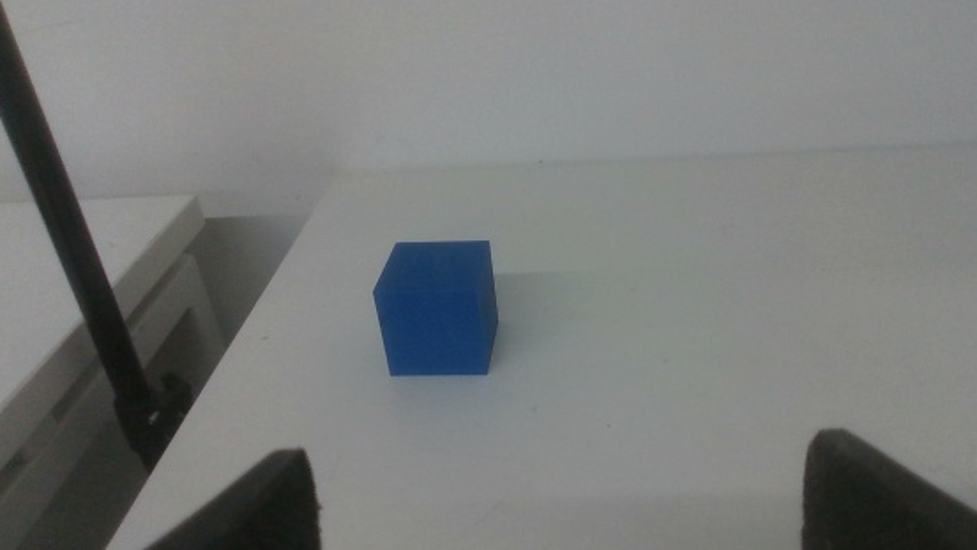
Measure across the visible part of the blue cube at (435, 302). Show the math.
True size ~ 6.6 cm
Edge pixels: (434, 243), (437, 374)
Size in the image = sqrt((437 - 434)**2 + (374 - 243)**2) = 131 px
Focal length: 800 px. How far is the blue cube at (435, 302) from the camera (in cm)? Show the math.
Depth = focal length * true size / size in the image = 800 * 6.6 / 131 = 40.3 cm
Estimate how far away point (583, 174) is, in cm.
61.7
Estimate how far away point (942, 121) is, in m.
0.609
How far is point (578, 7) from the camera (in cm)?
57.1
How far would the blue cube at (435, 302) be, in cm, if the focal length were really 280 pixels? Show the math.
Depth = focal length * true size / size in the image = 280 * 6.6 / 131 = 14.1 cm
